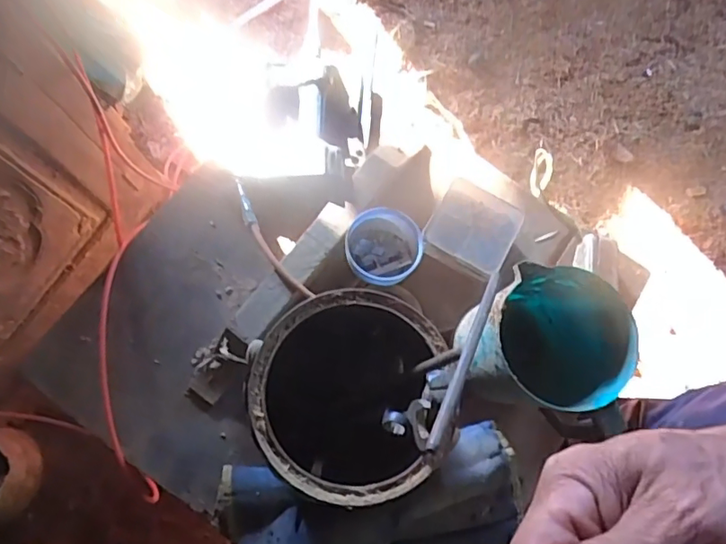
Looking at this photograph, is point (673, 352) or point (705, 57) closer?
point (673, 352)

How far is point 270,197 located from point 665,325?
2.838 feet

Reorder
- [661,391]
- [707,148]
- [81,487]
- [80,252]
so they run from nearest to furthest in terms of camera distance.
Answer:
[80,252], [81,487], [661,391], [707,148]

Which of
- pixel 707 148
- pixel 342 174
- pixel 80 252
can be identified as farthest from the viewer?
pixel 707 148

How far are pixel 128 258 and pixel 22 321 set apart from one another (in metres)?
0.26

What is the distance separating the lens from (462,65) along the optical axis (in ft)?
4.55

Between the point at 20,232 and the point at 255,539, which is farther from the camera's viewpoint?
the point at 20,232

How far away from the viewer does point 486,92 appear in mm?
1374

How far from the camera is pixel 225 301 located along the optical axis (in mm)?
729

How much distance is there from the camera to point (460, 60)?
1396 mm

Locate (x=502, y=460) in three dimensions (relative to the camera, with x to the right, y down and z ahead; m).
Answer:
(0.162, 0.218, 0.638)

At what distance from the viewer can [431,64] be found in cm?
140.6

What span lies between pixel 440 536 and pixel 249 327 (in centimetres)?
32.8

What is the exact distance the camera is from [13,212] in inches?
29.32

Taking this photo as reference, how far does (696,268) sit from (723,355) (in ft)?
0.61

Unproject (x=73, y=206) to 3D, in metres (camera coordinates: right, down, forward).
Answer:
(-0.441, -0.099, 0.838)

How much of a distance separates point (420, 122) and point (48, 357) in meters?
0.99

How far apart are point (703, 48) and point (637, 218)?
47.7cm

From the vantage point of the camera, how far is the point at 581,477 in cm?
19.4

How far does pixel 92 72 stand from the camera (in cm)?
80.5

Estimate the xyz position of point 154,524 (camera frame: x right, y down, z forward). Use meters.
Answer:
(-0.379, 0.459, 0.998)

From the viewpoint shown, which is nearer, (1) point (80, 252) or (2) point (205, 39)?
(1) point (80, 252)

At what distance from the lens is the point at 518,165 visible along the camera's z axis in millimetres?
1287
